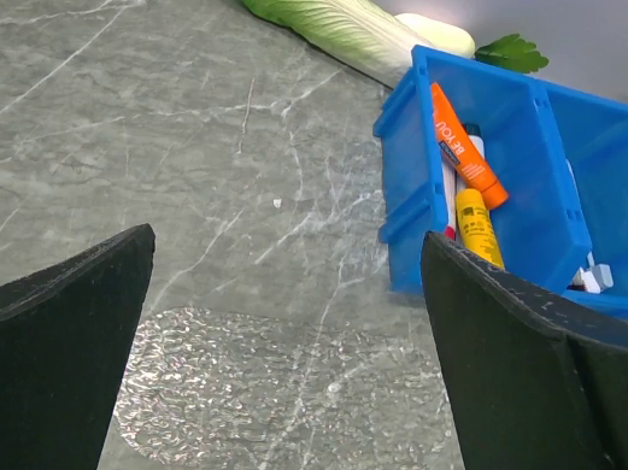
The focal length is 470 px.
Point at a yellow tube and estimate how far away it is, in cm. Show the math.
Position in the image: (476, 228)
Edge pixels: (460, 236), (491, 226)
Span in pixels = sqrt((491 - 460)^2 + (236 - 226)^2) = 33 px
Actual span: about 3.2 cm
Distance from the camera = focal length * actual span / span in pixels = 470 * 3.2 / 33 = 45.6 cm
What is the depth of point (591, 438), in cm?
6.4
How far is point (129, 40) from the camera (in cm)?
51.9
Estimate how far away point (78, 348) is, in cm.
10.1
